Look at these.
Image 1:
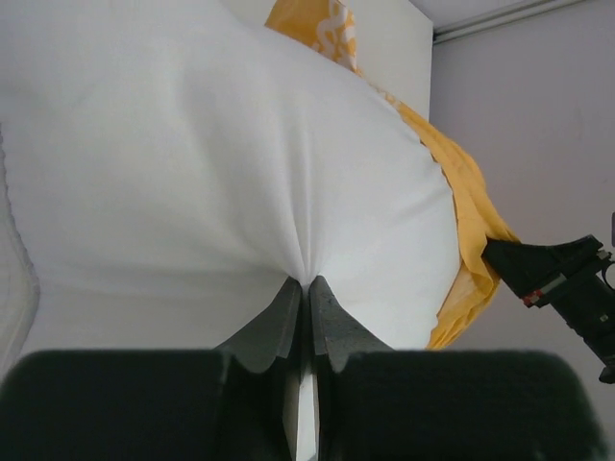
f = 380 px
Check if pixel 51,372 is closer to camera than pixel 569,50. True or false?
True.
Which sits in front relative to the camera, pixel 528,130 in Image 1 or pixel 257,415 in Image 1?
Pixel 257,415 in Image 1.
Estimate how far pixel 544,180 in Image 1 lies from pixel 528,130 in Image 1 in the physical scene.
11.9 centimeters.
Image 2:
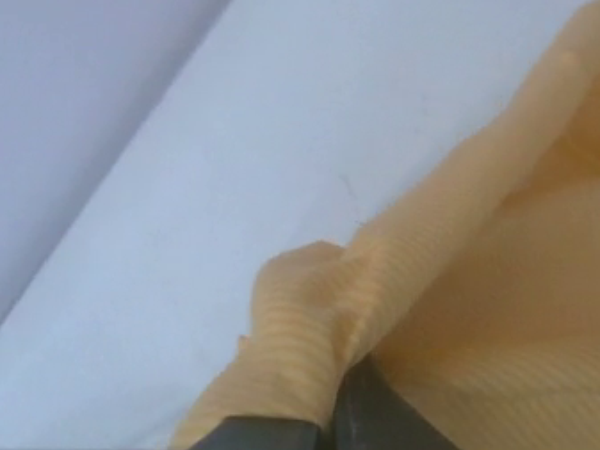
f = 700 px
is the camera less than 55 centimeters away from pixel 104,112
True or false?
False.
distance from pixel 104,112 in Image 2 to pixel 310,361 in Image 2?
70.7 centimeters.
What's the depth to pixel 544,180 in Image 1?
79.6 centimeters.
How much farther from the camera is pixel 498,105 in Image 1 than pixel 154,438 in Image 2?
14.7 centimeters.
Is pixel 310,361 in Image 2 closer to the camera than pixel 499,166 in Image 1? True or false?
True.
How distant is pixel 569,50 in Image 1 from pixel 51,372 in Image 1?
101.5 centimeters.
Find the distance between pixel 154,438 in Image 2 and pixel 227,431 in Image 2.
66.8 centimeters.
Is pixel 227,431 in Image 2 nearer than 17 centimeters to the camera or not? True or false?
True.
